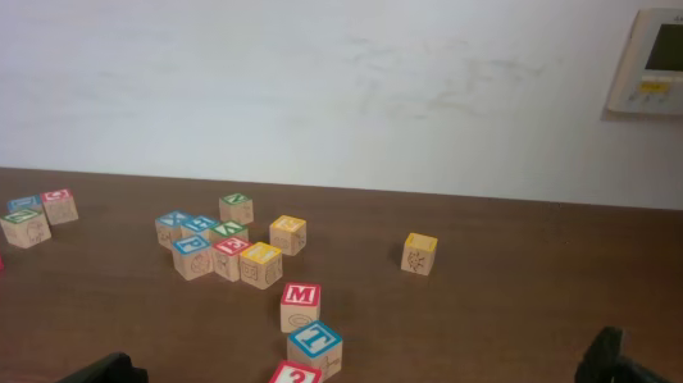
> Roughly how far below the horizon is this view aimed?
24°.
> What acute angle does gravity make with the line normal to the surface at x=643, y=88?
90°.
